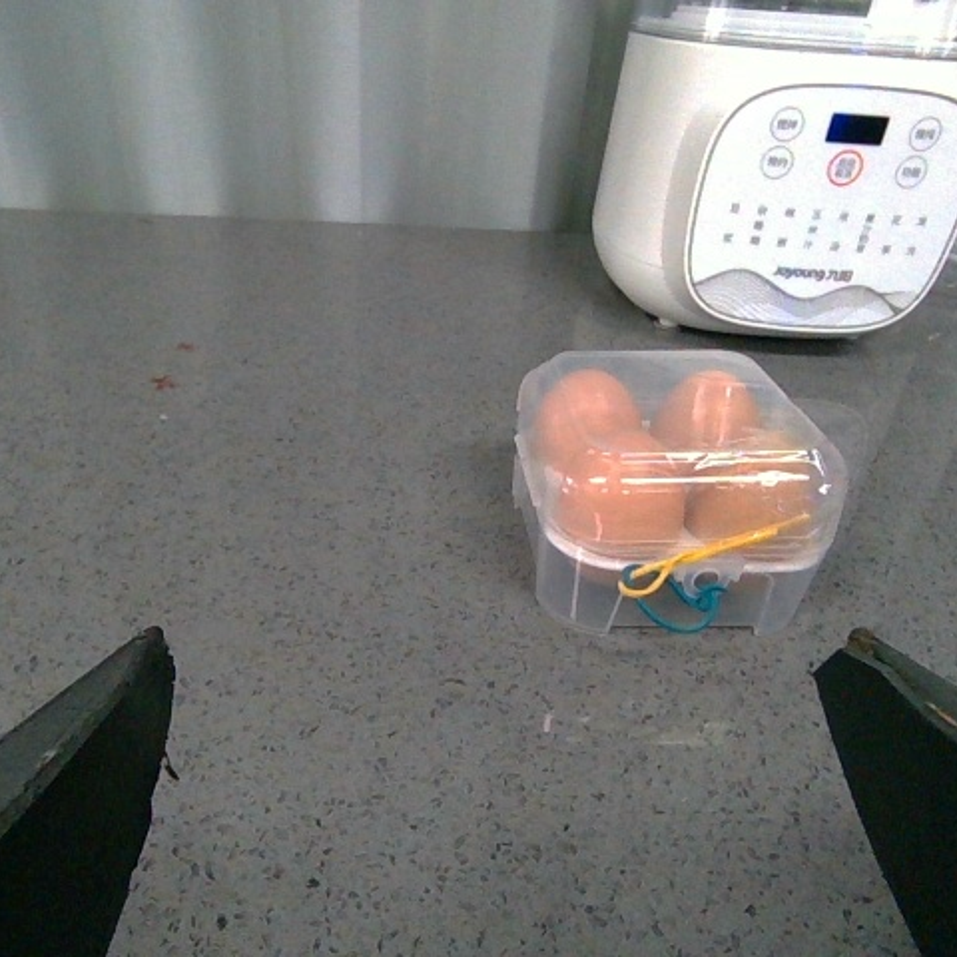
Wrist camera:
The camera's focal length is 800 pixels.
1. is it lined up with the egg at (589,407) within 40 millimeters or not
Yes or no?
No
2. How big is the gap between the gripper tips and the white kitchen appliance?
About 419 millimeters
3. Question for the scene: gripper goes 90 millimeters ahead in its facing direction — is the egg at (589,407) still beyond it? Yes or no?
Yes
